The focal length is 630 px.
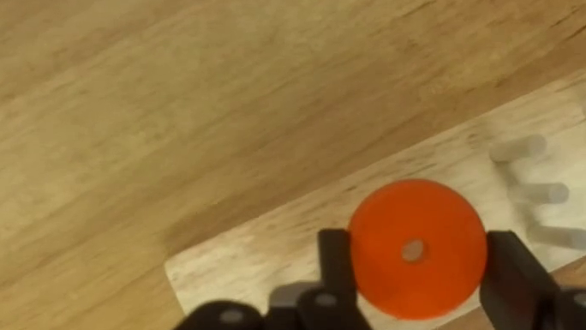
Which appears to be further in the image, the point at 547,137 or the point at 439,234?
the point at 547,137

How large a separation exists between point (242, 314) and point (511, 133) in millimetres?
116

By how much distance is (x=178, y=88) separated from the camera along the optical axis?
0.202 metres

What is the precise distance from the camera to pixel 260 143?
0.202 m

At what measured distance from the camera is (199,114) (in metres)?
0.202

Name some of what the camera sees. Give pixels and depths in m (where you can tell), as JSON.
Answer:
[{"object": "wooden platform", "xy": [230, 266], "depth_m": 0.187}, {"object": "orange ring", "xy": [418, 284]}]

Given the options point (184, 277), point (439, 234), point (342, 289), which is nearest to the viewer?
point (342, 289)

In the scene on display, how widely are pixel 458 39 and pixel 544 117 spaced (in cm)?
3.8

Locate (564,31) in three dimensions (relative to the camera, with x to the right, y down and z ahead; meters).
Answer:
(0.090, -0.044, 0.211)

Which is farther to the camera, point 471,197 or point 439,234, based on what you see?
point 471,197

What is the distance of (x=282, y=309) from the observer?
0.130 metres

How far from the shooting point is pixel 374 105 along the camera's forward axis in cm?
20.5

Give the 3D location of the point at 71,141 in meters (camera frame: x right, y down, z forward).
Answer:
(-0.069, -0.007, 0.198)

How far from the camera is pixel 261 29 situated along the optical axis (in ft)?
0.672

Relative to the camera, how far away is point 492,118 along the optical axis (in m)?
0.197

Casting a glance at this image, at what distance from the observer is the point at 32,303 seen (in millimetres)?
194

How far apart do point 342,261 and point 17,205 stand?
0.110m

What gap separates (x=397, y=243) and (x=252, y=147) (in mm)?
65
